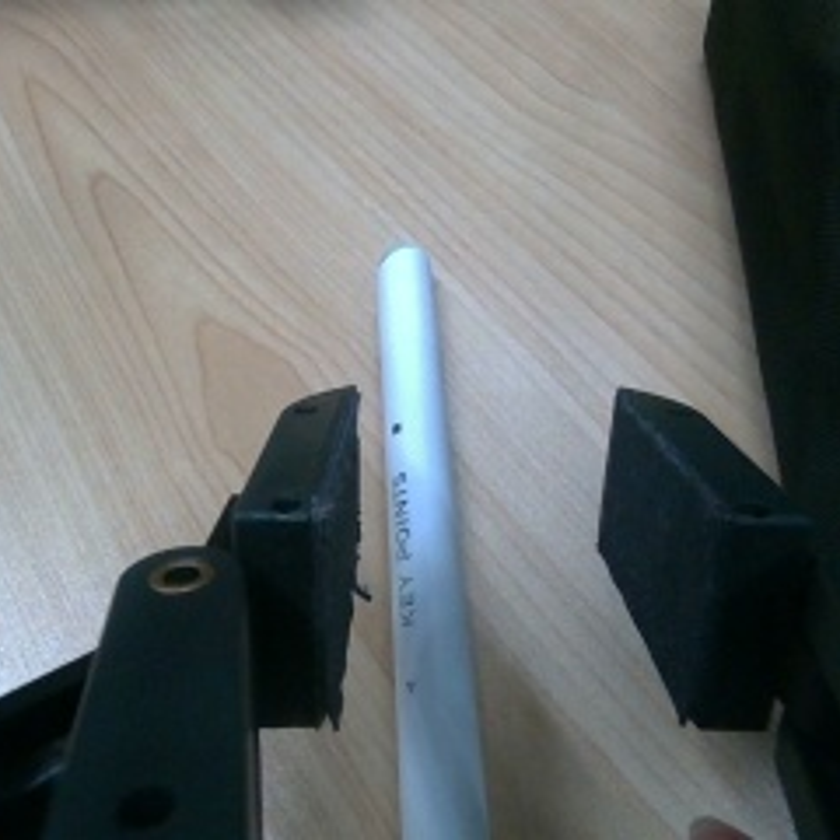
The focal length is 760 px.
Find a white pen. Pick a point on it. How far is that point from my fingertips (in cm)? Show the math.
Where the fingertips would meet: pixel (468, 463), depth ≈ 11.2 cm
White pen: pixel (442, 785), depth ≈ 11.5 cm
Ahead = object depth - fingertip depth = 11.5 - 11.2 = 0.3 cm
Right of the fingertips ≈ -0.4 cm
Down from the fingertips ≈ 4.9 cm
Straight-line distance = sqrt(ahead^2 + right^2 + down^2) = sqrt(0.3^2 + (-0.4)^2 + 4.9^2) = 4.9 cm
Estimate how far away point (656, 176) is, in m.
0.199
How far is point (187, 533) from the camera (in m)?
0.144
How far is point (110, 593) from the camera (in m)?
0.138
